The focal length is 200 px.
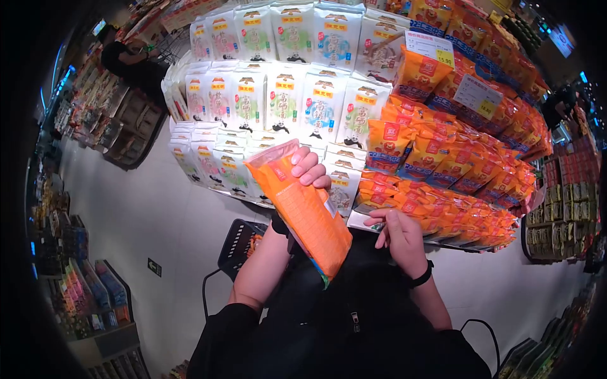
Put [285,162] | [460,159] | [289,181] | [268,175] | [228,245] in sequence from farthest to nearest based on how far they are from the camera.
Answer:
[228,245], [460,159], [285,162], [289,181], [268,175]

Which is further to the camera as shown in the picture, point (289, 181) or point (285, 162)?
point (285, 162)

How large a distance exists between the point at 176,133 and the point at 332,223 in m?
0.796

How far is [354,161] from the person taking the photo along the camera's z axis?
0.627 m

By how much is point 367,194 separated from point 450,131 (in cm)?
35.9

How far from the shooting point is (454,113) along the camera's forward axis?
0.508 metres

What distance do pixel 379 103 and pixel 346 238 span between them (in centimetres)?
42.0

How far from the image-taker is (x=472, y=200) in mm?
609

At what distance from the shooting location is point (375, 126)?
19.83 inches

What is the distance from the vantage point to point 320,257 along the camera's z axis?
11.20 inches

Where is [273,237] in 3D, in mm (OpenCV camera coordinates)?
(-93, 95, 387)

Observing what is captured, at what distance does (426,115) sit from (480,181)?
13.20 inches

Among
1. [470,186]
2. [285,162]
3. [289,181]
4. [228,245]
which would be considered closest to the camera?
[289,181]

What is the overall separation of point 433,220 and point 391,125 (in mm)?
369

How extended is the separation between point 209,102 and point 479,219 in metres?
1.195

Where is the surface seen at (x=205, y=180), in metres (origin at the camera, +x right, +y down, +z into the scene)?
(-0.532, -0.050, 0.806)

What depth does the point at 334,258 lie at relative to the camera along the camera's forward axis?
30.1cm

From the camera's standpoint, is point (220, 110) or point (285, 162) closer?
point (285, 162)

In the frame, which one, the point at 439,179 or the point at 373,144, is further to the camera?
the point at 439,179

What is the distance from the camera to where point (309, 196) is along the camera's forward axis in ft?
0.964

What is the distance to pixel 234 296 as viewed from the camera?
0.361m

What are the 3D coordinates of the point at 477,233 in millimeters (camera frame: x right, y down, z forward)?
(656, 174, 591)

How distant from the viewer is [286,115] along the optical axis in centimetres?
63.2
